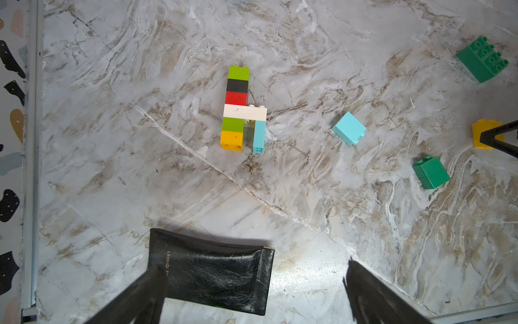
[request] If the goal is to get the blue brick at (348, 128) farther from the photo's vertical midline, should I tap its left or right side?
(A) left
(B) right
[reply] A
[request] If the blue brick at (348, 128) started tipping sideways toward the white bar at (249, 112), which side of the blue brick at (348, 128), left or right as the camera sees it, would need a brace?
(A) left
(B) right
[reply] A
